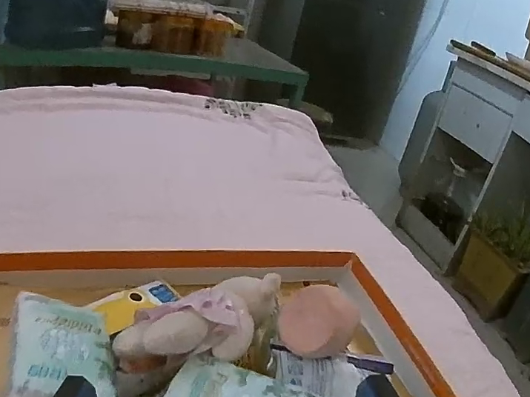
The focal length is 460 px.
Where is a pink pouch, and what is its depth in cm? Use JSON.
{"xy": [320, 320], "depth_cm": 23.2}
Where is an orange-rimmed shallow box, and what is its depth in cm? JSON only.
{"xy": [161, 259], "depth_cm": 32.2}
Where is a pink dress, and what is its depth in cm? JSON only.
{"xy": [194, 327], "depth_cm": 21.1}
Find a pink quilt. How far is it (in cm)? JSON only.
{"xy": [131, 168], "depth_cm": 48.6}
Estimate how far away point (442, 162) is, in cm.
152.9
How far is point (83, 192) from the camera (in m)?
0.431
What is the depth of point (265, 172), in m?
0.545
